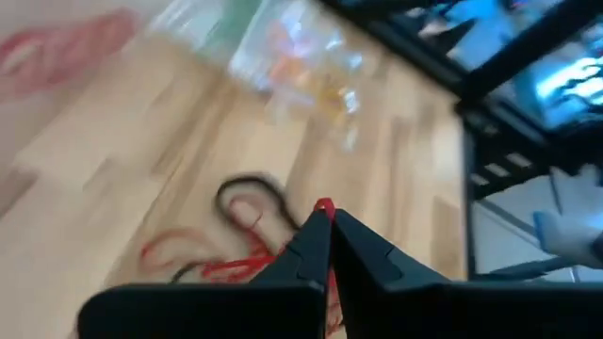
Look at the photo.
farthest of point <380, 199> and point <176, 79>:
Point <380, 199>.
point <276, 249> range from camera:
25.1 cm.
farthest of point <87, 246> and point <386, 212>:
Point <386, 212>.
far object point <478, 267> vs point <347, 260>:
Point <478, 267>.
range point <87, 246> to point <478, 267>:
38.4 cm.
